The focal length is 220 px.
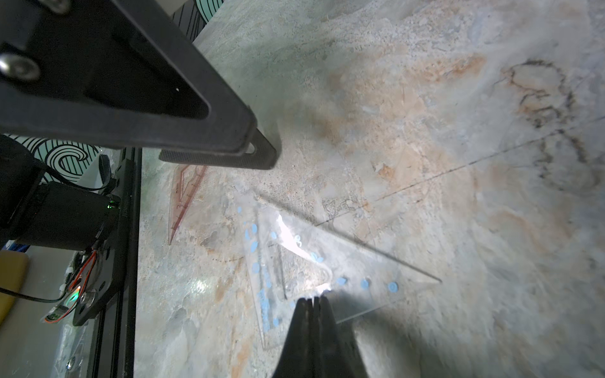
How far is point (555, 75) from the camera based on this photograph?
7.9 centimetres

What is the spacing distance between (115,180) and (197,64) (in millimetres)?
333

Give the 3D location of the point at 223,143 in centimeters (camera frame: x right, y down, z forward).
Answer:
(-2.8, -1.5, 7.7)

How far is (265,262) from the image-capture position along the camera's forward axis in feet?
0.419

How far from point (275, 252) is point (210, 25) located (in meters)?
0.432

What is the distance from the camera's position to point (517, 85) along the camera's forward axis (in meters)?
0.086

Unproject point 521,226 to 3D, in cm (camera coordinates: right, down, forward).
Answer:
(7.4, 1.2, 7.0)

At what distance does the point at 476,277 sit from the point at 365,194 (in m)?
0.051

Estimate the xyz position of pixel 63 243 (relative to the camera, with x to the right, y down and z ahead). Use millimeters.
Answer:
(-253, 54, 236)

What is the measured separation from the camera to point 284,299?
4.38 inches

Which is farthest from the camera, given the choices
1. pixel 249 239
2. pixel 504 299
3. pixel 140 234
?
pixel 140 234

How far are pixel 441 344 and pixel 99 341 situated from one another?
27.8 centimetres

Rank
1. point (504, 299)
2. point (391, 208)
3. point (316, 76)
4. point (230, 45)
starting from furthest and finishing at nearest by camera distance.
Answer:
point (230, 45), point (316, 76), point (391, 208), point (504, 299)

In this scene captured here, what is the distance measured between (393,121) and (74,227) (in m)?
0.322

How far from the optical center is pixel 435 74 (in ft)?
0.355

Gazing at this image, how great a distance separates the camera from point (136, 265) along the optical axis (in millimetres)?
222

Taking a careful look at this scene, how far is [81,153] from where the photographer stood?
1.624ft

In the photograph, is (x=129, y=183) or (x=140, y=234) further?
(x=129, y=183)

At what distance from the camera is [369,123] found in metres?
0.121

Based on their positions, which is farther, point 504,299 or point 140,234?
point 140,234

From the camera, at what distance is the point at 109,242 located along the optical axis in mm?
247

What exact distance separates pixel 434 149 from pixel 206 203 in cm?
17.2

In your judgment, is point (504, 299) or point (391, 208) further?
point (391, 208)
